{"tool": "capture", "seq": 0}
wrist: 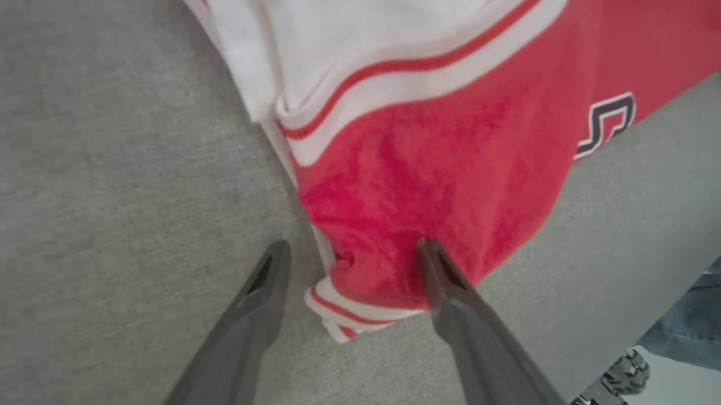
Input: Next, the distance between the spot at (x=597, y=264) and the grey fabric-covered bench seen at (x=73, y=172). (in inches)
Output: 8.6 in
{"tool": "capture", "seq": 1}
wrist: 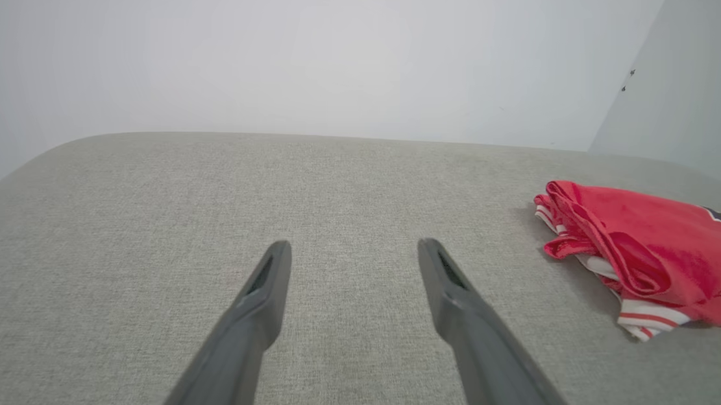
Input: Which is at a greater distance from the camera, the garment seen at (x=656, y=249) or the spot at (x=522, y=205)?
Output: the spot at (x=522, y=205)
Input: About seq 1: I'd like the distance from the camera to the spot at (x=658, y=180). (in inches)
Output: 18.0 in
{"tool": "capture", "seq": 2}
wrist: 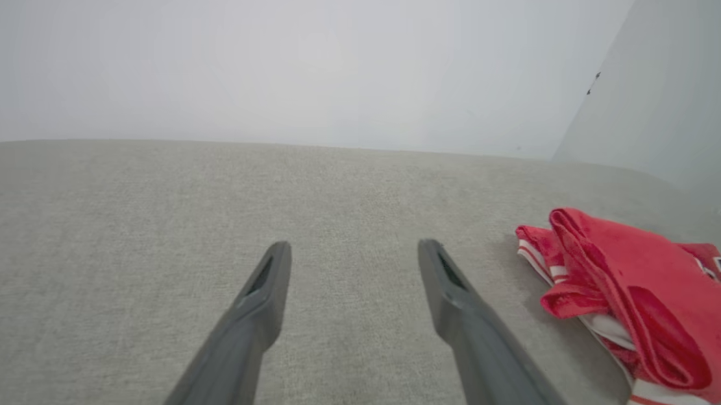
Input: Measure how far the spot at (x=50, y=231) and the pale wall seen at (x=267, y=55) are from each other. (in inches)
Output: 14.5 in
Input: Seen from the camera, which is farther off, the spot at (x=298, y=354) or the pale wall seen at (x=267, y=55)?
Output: the pale wall seen at (x=267, y=55)
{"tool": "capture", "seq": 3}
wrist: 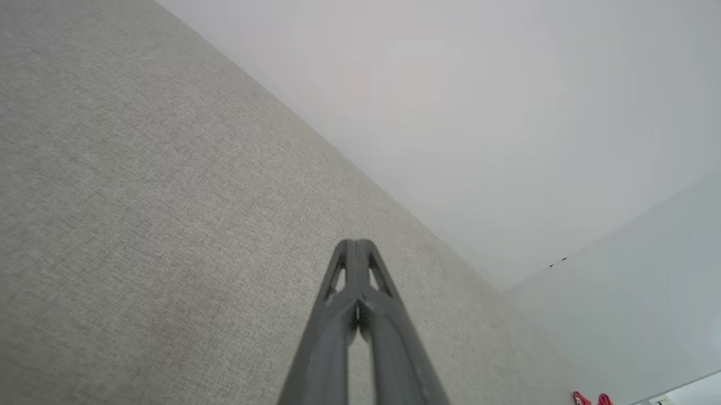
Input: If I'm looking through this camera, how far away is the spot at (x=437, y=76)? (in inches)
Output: 22.3 in
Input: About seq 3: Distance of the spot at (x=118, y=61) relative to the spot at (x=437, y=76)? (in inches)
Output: 18.6 in
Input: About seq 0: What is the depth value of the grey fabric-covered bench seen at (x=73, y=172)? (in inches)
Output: 3.2 in
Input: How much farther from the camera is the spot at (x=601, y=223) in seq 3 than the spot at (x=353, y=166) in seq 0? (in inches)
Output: 25.0 in
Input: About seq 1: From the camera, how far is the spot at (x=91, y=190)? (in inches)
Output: 12.3 in
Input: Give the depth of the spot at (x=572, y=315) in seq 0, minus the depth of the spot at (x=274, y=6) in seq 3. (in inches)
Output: -13.8 in
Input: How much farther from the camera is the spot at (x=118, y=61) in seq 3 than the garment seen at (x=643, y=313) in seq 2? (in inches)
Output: 3.0 in
